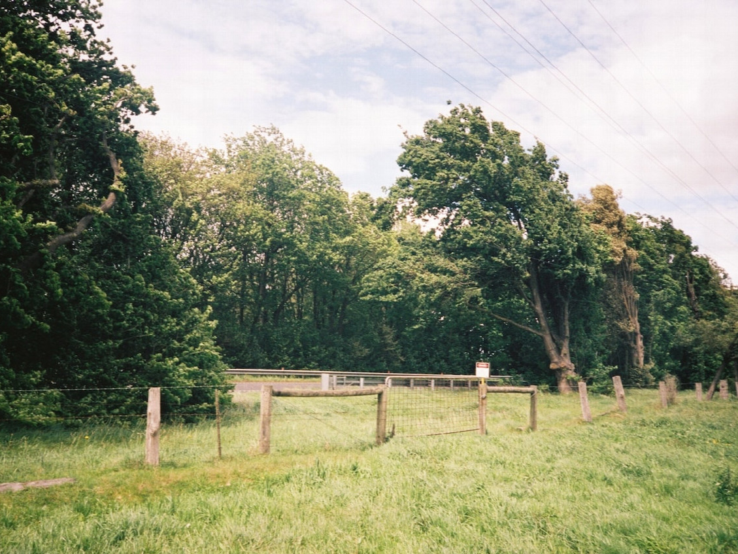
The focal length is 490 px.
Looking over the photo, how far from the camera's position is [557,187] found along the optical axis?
108 feet

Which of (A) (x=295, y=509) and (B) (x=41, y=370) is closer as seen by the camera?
(A) (x=295, y=509)

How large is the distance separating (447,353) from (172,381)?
3185 centimetres

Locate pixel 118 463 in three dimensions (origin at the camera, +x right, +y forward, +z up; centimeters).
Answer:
(-476, 927, -354)

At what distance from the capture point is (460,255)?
109 feet

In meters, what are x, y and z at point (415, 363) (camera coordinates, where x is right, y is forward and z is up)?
(4.28, 44.63, -7.99)

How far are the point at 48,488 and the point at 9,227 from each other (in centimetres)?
709

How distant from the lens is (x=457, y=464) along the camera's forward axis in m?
9.03

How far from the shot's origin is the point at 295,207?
40.9 meters

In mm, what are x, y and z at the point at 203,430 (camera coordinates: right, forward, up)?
(-4861, 14327, -4517)

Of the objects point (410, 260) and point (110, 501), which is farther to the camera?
point (410, 260)

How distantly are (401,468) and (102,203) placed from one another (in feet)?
44.8

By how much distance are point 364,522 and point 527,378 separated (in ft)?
114

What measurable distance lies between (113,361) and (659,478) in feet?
50.8

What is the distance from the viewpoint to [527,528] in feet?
19.2

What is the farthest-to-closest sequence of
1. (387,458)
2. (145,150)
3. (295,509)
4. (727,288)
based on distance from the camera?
(727,288), (145,150), (387,458), (295,509)

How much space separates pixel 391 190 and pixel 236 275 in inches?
570

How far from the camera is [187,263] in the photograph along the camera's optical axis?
1375 inches

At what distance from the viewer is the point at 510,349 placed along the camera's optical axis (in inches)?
1676

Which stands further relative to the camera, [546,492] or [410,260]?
[410,260]

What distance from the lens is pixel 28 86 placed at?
503 inches

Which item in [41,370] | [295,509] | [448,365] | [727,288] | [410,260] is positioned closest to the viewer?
[295,509]

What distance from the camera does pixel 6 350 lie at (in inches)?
546
